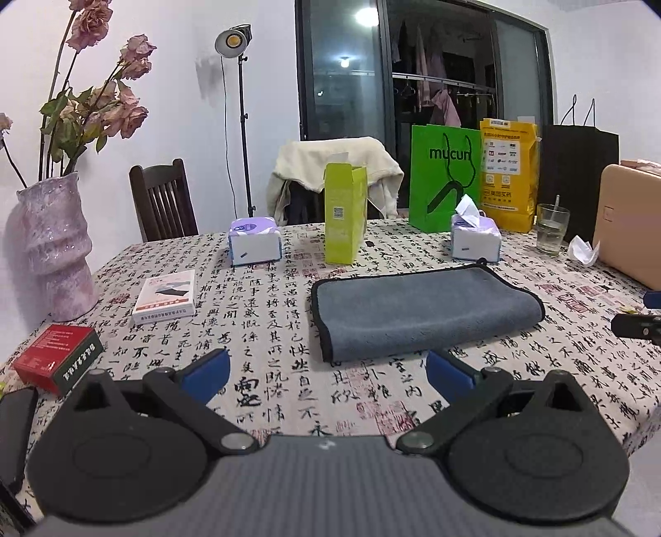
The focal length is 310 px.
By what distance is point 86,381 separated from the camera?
0.070 meters

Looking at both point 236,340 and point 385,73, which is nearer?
point 236,340

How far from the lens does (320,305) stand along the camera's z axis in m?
0.399

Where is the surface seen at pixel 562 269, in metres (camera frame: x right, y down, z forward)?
(0.469, -0.010, 0.489)

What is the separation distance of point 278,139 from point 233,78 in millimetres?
506

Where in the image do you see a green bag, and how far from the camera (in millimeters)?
(446,177), 688 millimeters

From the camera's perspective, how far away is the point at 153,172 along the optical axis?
2.962 ft

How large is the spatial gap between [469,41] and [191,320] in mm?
4381

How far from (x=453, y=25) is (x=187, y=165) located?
3.434 meters

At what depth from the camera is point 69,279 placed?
379 millimetres

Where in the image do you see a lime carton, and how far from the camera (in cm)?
(343, 223), 53.0 cm

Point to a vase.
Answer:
[51, 247]

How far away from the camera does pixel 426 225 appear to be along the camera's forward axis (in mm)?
732

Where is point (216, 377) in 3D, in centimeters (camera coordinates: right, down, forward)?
(-4.8, 4.4, 12.0)

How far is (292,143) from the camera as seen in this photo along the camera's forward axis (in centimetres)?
142.7

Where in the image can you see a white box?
(167, 295)

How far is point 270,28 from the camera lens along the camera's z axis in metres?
1.541

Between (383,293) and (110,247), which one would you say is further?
(110,247)

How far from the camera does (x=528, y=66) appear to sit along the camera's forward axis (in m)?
1.885

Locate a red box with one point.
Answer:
(56, 357)

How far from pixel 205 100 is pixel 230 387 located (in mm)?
1817

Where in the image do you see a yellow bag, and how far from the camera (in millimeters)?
[508,174], 687 millimeters

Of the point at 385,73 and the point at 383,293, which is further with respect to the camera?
the point at 385,73
